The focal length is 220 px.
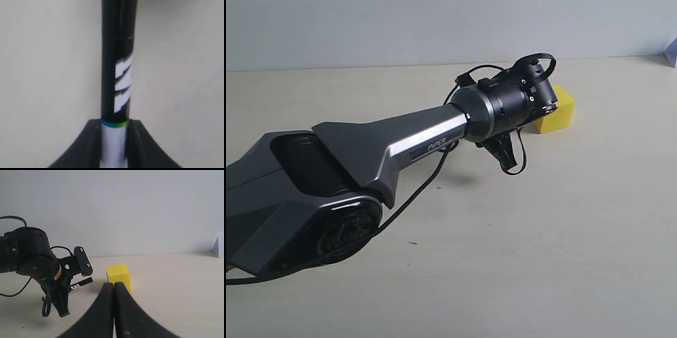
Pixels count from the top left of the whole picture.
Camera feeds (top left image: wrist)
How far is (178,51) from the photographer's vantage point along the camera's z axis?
0.396ft

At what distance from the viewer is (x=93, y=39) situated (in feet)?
0.519

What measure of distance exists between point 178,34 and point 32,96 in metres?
0.152

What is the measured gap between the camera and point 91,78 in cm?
16.4

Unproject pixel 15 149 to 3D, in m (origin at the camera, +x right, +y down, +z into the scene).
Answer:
(-0.107, 0.072, 0.253)

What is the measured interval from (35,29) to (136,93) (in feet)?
0.376

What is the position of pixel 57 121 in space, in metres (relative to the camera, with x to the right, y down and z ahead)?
(-0.048, 0.033, 0.198)

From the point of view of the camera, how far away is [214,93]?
112mm

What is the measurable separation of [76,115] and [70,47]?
0.054 metres

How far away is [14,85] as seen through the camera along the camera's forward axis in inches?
9.25

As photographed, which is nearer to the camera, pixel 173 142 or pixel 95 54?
pixel 173 142

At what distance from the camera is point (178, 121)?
12.7 centimetres

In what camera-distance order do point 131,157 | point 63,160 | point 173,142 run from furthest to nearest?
point 173,142 → point 131,157 → point 63,160

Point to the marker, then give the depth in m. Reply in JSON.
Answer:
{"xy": [116, 82], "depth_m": 0.093}

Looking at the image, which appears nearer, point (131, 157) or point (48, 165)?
point (131, 157)

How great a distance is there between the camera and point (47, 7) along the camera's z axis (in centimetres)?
18.5

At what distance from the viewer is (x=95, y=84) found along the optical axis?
0.163 metres

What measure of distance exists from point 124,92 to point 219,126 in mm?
55
